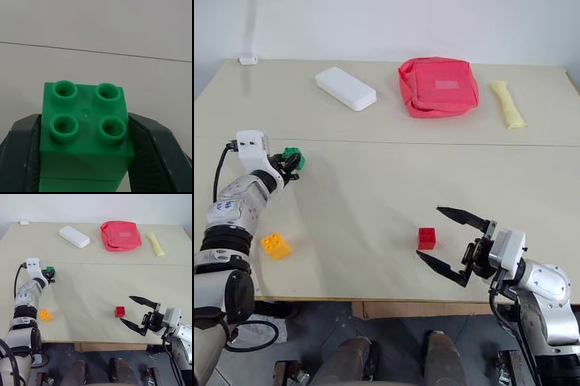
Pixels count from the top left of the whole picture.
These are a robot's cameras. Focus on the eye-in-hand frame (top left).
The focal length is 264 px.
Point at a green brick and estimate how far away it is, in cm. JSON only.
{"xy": [83, 139], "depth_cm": 8.6}
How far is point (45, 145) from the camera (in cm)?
8.5
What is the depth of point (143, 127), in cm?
8.0
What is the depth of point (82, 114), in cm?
9.3
